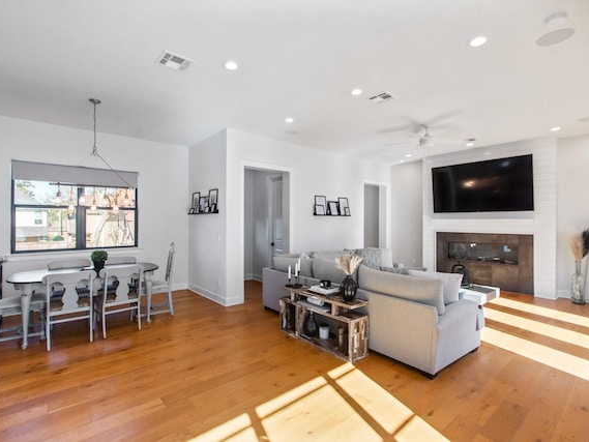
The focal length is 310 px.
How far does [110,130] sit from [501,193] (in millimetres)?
7259

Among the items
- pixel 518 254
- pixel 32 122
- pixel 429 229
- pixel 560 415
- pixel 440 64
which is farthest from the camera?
pixel 429 229

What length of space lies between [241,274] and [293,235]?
4.34ft

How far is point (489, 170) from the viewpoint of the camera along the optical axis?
20.4ft

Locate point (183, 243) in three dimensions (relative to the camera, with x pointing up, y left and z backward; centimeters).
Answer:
(-46, 223, -626)

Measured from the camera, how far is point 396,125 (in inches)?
194

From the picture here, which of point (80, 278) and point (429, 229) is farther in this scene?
point (429, 229)

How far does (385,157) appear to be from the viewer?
726 centimetres

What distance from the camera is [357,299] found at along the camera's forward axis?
331 cm

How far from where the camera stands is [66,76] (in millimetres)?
3255

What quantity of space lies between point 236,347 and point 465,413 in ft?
7.35

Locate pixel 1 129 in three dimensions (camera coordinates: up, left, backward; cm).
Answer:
(134, 429, -453)

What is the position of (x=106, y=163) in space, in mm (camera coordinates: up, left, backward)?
(1010, 3278, -5393)

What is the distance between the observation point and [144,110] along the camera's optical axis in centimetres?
425

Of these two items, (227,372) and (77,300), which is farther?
(77,300)

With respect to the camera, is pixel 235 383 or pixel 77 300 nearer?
pixel 235 383

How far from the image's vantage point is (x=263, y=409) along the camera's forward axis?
2.35 metres

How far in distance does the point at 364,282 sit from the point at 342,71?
222cm

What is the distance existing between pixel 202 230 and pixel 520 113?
5.35m

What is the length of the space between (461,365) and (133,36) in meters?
4.22

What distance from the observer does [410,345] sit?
2936 mm

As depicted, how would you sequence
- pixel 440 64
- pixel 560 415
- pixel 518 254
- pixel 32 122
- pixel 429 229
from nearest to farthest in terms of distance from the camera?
pixel 560 415, pixel 440 64, pixel 32 122, pixel 518 254, pixel 429 229

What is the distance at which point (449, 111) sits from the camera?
428 centimetres
